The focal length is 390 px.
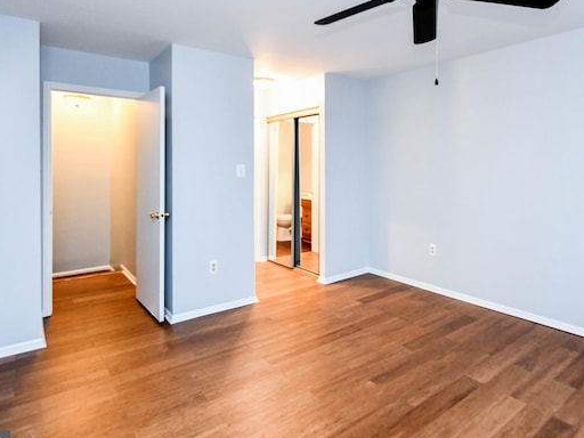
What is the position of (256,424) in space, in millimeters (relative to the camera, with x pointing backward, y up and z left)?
(-1966, -1022, 178)

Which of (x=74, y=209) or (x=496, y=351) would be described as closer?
(x=496, y=351)

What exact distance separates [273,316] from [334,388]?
1.19 metres

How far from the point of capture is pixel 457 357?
264 cm

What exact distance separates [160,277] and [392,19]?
258cm

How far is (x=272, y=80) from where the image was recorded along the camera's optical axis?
4.30 metres

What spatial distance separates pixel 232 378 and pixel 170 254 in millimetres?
1277

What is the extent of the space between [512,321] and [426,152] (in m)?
1.75

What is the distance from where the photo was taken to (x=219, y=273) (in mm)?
3509

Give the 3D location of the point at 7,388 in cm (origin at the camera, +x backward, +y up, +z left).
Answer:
(-229, -97, 164)

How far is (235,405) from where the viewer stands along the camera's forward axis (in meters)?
2.13

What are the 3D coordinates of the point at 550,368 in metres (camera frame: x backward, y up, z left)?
(-2.49, -0.96, -1.65)

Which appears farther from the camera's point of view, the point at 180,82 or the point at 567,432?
the point at 180,82

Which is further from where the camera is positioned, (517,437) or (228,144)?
(228,144)

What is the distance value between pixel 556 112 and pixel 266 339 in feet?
9.27

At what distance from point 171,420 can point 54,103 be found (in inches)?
162

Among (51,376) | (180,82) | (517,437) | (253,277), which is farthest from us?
(253,277)

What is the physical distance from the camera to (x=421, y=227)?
13.4 feet

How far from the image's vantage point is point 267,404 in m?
2.13

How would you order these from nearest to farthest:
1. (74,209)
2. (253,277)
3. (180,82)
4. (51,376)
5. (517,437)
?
1. (517,437)
2. (51,376)
3. (180,82)
4. (253,277)
5. (74,209)

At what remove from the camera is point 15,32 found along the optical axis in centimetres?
259

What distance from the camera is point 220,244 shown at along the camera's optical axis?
3500 millimetres

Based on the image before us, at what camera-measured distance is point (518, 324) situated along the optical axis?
10.5 ft
